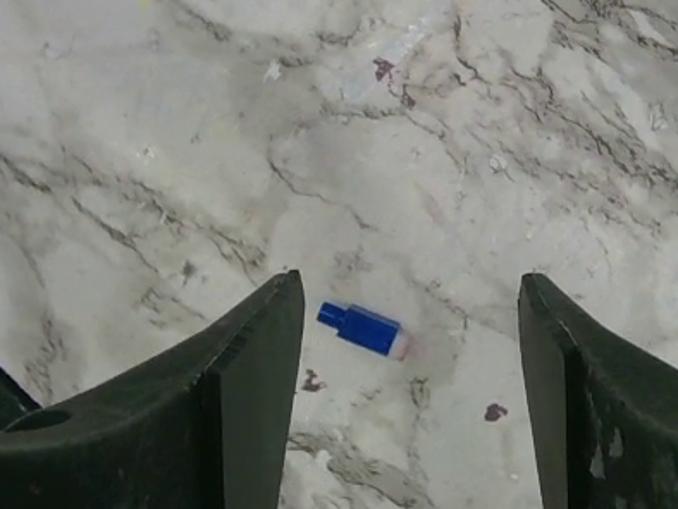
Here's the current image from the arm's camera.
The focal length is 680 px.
Keeping the blue pen cap at [358, 325] fixed, does the gripper need to slide rightward to come in line with it?

no

With a forward move of 10 cm, do the fingertips end up beyond where they'd be level with the blue pen cap at [358, 325]?

yes

